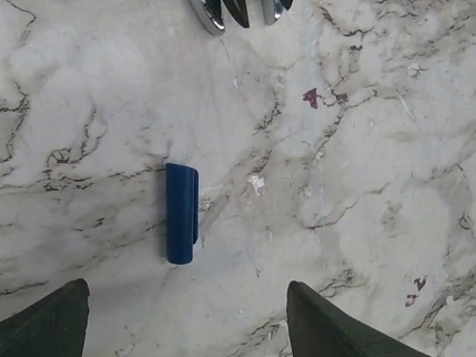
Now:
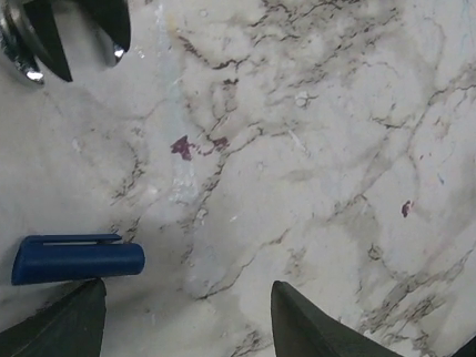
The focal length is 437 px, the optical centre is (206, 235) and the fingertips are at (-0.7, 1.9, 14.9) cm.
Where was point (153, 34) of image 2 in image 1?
[302, 3]
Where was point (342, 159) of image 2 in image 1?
[443, 128]
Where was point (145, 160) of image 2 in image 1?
[283, 103]
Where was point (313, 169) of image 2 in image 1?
[416, 133]
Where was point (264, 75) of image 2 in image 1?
[384, 46]
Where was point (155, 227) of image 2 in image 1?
[283, 159]
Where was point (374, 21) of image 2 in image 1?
out of view
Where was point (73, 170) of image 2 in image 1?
[231, 102]
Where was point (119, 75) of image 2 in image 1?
[272, 33]
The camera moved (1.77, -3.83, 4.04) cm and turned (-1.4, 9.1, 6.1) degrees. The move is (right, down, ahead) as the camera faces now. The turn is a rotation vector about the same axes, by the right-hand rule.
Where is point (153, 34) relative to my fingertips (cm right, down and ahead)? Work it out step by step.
In image 1: (302, 3)
Lens distortion: small
Without the rotation = (302, 3) rotated by (1.4, -9.1, -6.1) degrees = (207, -12)
Shift in x = 207 - 153 = 54 px
Pixels from centre = 207 - 206 = 1 px
Depth = (focal length · move right - pixels from centre · move ahead) / shift = (437 · 1.77 - 1 · 4.04) / 54 = (773.49 - 4.04) / 54 = 769.45 / 54 = 14.2 cm
Right of the camera = (x - centre x) · depth / focal length = (153 - 206) · 14.2 / 437 = -1.7 cm
Down from the camera = (y - centre y) · depth / focal length = (34 - 235) · 14.2 / 437 = -6.5 cm
From the fingertips = (right, down, depth) - fingertips = (-1.7, -6.5, 14.2) - (-0.7, 1.9, 14.9) = (-1.0, -8.4, -0.7) cm
Is that point where the fingertips would close? no
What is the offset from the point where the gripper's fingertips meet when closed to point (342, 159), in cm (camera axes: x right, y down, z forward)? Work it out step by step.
In image 1: (443, 128)
Lens distortion: small
Without the rotation = (443, 128) rotated by (1.4, -9.1, -6.1) degrees = (349, 105)
Shift in y = 105 - 159 = -54 px
Pixels from centre = 105 - 235 = -130 px
Depth = (focal length · move down - pixels from centre · move ahead) / shift = (437 · (-3.83) - (-130) · 4.04) / (-54) = (-1673.71 - (-525.2)) / (-54) = -1148.51 / (-54) = 21.3 cm
Right of the camera = (x - centre x) · depth / focal length = (342 - 206) · 21.3 / 437 = 6.6 cm
Down from the camera = (y - centre y) · depth / focal length = (159 - 235) · 21.3 / 437 = -3.7 cm
From the fingertips = (right, down, depth) - fingertips = (6.6, -3.7, 21.3) - (-0.7, 1.9, 14.9) = (7.3, -5.6, 6.4) cm
Is that point where the fingertips would close? no
